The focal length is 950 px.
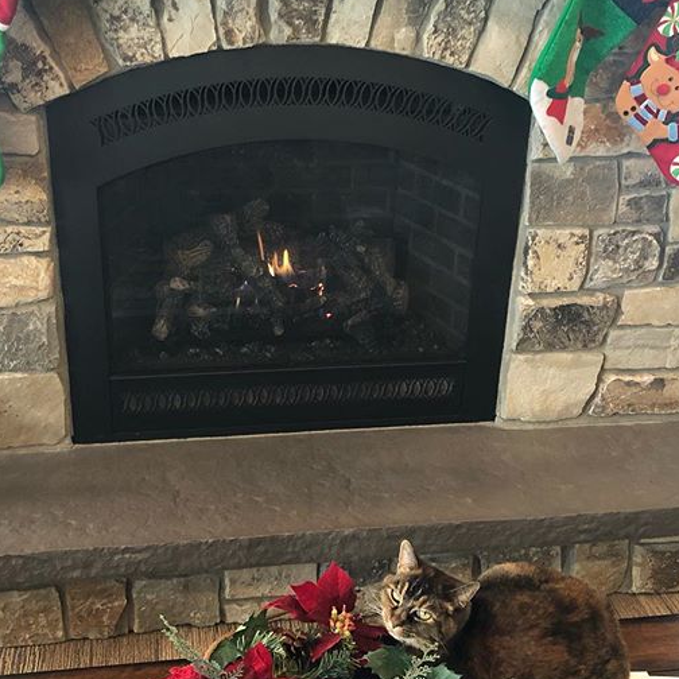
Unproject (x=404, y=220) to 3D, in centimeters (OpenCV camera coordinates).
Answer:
(14, -25, 198)

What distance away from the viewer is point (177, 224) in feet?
6.24

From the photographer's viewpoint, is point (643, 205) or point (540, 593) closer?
point (540, 593)

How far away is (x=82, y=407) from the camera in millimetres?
1906

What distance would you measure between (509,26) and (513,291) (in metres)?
0.54

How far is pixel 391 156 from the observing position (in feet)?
6.22

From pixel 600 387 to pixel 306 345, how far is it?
2.10 ft

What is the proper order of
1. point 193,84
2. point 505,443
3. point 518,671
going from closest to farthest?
point 518,671
point 193,84
point 505,443

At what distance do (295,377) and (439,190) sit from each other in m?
0.48

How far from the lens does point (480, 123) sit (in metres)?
1.83

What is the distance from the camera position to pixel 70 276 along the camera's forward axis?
5.93 feet

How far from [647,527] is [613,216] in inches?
24.2

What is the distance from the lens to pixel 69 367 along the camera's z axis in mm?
1872

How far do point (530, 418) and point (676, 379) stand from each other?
0.34 metres

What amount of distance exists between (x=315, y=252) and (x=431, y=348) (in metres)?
0.33

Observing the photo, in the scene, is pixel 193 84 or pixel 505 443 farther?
pixel 505 443

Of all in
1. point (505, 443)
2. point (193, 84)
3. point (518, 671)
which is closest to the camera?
point (518, 671)

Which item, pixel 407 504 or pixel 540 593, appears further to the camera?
pixel 407 504

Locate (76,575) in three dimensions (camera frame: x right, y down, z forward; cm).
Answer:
(-46, 42, 169)

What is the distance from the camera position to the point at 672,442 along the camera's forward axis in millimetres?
2043

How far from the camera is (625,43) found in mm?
1769

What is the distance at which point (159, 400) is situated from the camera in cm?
193

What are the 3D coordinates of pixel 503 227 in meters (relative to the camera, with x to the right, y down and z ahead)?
(0.33, -0.23, 1.91)
